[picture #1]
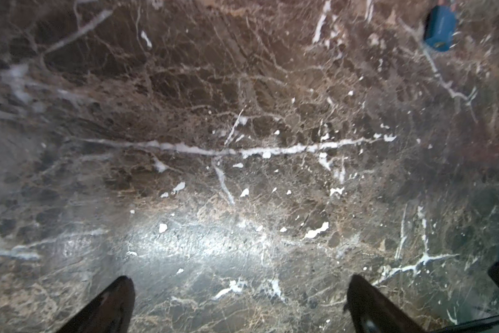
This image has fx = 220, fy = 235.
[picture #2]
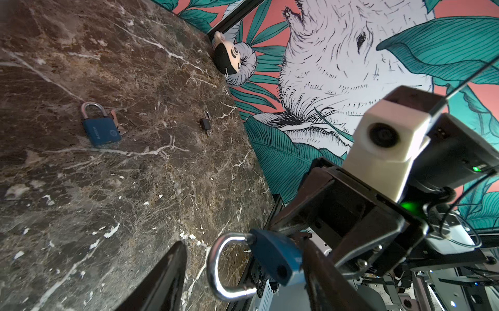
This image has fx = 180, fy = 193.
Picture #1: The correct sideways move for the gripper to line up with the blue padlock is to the right.
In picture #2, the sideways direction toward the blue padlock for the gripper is left.
